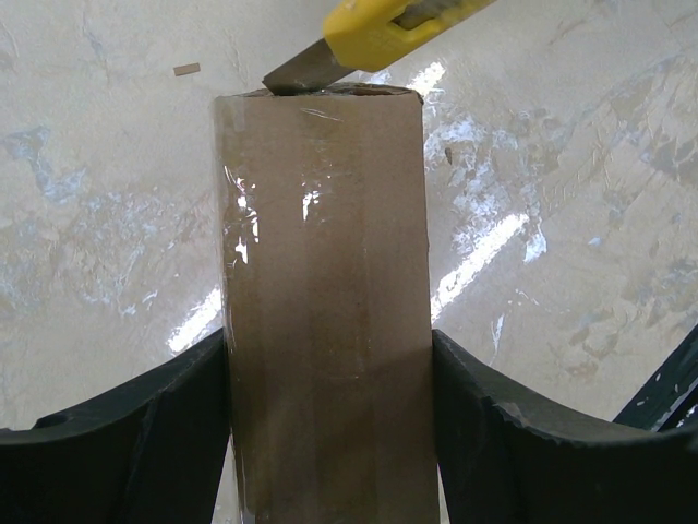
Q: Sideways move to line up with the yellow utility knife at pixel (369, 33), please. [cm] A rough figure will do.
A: right by 1
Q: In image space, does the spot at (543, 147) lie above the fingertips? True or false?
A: true
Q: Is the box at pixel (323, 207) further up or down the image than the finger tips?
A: up
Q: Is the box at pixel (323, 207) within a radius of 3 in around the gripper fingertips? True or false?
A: true
